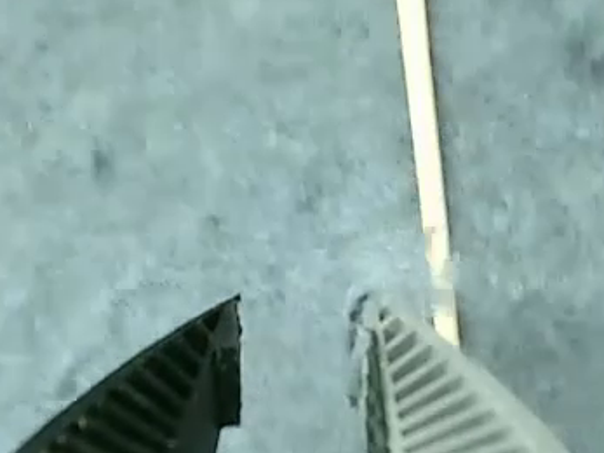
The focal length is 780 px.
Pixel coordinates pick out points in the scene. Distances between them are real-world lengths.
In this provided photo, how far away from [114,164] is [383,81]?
0.06m

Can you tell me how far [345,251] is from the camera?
0.610ft

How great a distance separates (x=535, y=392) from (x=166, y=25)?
0.13 m

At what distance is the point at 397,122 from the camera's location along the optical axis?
0.17 meters

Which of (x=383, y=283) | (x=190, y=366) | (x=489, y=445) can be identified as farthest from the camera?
(x=383, y=283)

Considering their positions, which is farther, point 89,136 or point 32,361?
point 32,361

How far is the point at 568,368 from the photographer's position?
0.20m

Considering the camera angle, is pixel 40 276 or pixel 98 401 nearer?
pixel 98 401

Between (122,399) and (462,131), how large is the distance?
0.329ft

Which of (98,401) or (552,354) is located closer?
(98,401)

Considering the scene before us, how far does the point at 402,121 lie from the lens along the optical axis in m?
0.17

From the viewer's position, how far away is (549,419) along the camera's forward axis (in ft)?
0.67

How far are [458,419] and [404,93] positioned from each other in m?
0.09

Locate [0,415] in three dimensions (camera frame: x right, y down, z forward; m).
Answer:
(-0.079, 0.050, 0.207)

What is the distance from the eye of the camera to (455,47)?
16.6 centimetres

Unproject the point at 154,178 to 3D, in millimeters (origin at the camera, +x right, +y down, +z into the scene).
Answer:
(-34, -11, 180)

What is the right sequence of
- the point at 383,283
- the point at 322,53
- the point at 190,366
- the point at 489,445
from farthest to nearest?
the point at 383,283 → the point at 322,53 → the point at 190,366 → the point at 489,445

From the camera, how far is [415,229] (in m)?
0.18

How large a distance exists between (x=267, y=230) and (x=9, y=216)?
0.06 meters

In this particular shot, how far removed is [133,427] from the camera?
10.1cm

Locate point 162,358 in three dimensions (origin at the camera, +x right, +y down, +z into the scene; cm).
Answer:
(-2.1, 1.9, 11.6)

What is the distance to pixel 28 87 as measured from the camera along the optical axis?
17.1cm
